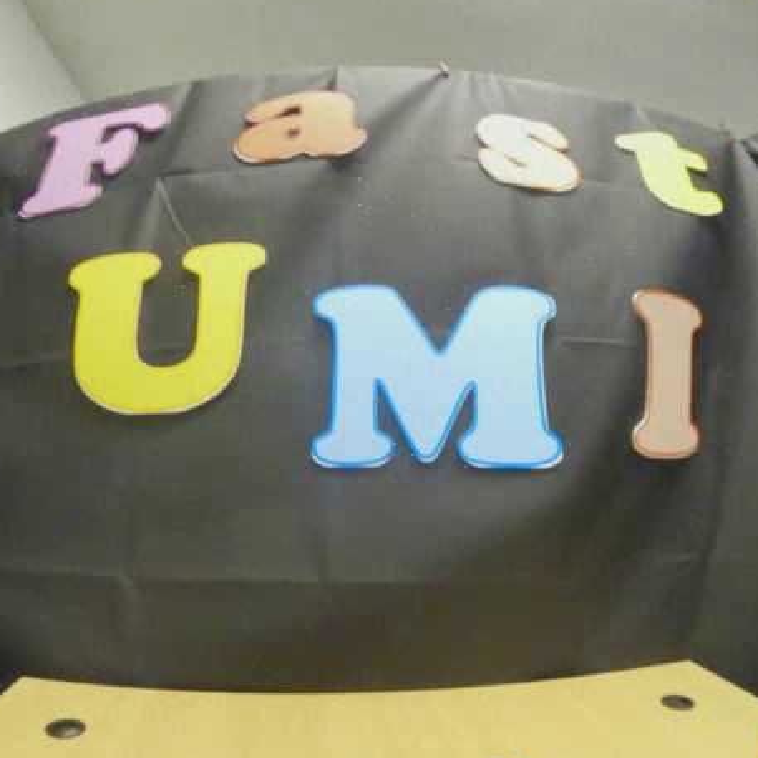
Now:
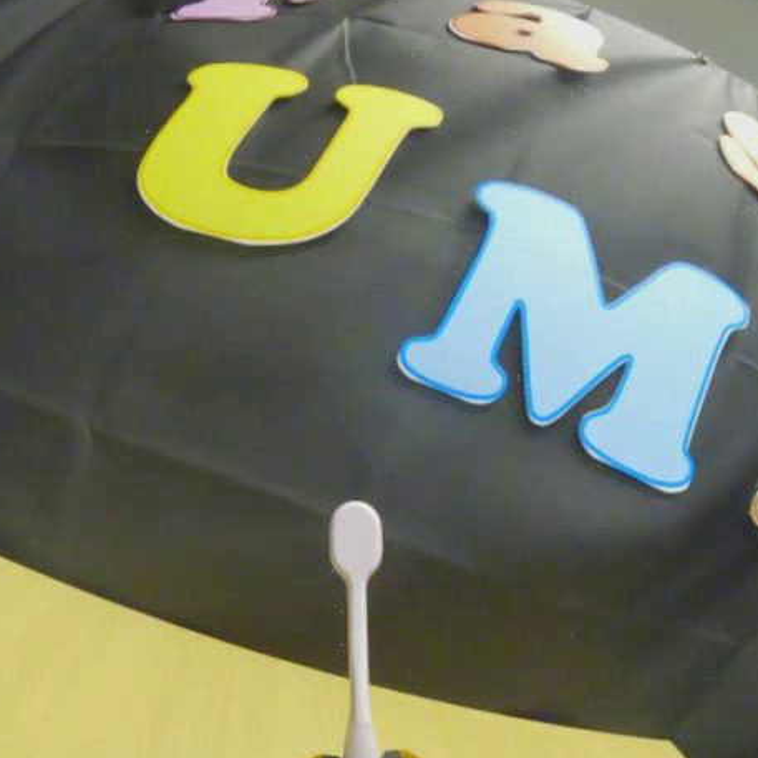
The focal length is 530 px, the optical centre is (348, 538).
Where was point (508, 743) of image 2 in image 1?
[527, 703]
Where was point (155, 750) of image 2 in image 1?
out of view
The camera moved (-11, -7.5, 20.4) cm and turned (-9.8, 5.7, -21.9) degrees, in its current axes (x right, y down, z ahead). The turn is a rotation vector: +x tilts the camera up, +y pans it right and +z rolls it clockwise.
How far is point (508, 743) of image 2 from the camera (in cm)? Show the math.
In image 1: (527, 703)
Lens distortion: too large to triangulate
Depth by eye ~ 62.9 cm
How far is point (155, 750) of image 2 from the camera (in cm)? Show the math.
In image 1: out of view, so can't triangulate
Depth by eye ~ 41.9 cm
